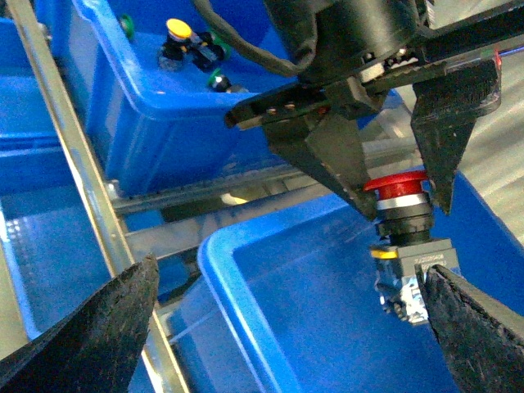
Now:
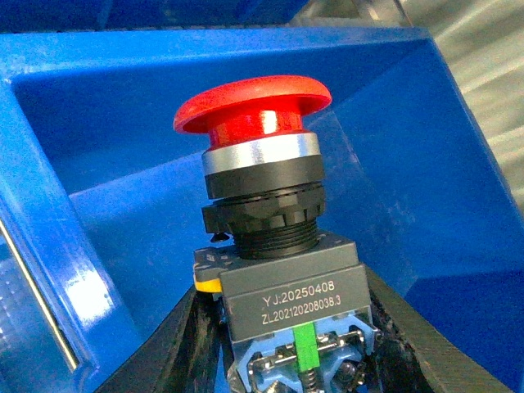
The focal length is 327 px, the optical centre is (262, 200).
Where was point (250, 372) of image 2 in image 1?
moved
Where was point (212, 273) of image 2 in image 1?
moved
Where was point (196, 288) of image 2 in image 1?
on the gripper
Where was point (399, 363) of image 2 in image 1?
on the gripper
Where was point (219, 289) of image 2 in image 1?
moved
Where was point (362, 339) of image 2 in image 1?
moved
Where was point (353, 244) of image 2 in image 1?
moved
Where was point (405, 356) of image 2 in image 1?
on the gripper
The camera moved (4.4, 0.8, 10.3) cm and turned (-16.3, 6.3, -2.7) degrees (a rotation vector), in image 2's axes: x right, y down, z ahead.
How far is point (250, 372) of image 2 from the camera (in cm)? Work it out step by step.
Same point in image 1: it moved, so can't triangulate
Estimated depth ≈ 7.6 cm
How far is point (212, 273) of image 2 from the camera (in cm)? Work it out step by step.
Same point in image 1: it moved, so can't triangulate
Estimated depth ≈ 7.7 cm
